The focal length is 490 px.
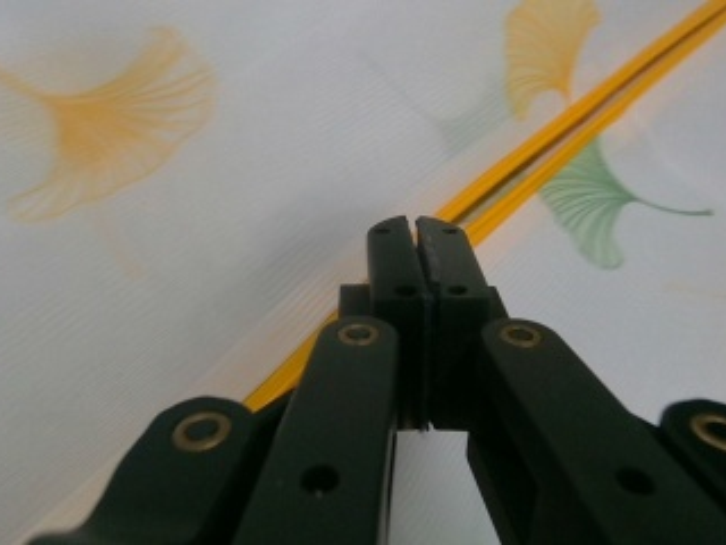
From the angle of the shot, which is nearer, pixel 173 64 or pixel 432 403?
pixel 432 403

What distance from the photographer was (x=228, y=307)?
11.3cm

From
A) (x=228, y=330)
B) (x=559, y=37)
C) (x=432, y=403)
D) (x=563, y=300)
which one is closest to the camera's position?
(x=432, y=403)

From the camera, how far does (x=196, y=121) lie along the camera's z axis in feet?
0.406

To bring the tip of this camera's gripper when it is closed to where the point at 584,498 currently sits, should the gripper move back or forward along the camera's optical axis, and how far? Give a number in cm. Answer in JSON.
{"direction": "back", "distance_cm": 6.4}

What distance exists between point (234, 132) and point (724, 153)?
17.3 cm

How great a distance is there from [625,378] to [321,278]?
91 millimetres

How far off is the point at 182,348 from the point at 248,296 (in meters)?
0.018

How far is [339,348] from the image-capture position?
0.064 meters

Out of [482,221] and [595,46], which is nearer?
[482,221]

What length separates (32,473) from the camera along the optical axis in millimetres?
93

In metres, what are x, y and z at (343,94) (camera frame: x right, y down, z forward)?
(-0.005, -0.050, 0.138)

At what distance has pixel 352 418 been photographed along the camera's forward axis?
5.4 centimetres

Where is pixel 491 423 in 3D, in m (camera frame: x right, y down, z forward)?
(0.018, 0.021, 0.068)

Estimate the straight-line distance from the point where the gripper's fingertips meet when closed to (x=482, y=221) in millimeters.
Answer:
42

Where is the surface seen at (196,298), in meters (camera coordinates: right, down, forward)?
(-0.037, 0.006, 0.111)

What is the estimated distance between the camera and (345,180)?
13.1cm

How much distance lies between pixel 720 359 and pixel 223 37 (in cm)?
17.5

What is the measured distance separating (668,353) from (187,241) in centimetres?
13.9

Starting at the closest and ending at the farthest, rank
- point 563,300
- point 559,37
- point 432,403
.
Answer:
point 432,403 < point 563,300 < point 559,37

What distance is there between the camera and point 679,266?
0.155 meters

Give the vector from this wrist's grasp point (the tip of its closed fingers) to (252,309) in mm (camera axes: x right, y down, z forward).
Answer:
(-33, 13, 6)

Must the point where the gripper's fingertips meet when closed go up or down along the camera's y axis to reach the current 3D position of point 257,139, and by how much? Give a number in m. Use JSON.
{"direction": "up", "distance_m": 0.029}

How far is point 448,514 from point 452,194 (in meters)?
0.082

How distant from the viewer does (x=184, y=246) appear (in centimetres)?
11.4

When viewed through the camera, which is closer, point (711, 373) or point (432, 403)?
point (432, 403)

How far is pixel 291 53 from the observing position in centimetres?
13.7
